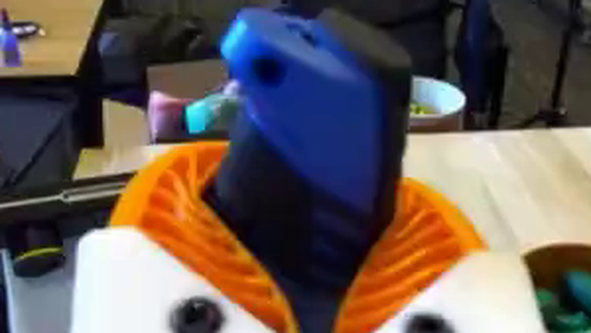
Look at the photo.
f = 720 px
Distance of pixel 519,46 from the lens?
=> Pixel 519,46 has a depth from the camera of 3.64 meters.
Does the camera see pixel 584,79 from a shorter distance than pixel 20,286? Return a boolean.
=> false
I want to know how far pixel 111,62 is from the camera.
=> The depth of pixel 111,62 is 2.10 meters.
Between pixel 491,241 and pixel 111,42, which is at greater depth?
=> Between pixel 491,241 and pixel 111,42, the one lying at greater depth is pixel 111,42.
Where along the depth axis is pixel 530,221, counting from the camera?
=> Pixel 530,221 appears at a camera distance of 0.81 meters.
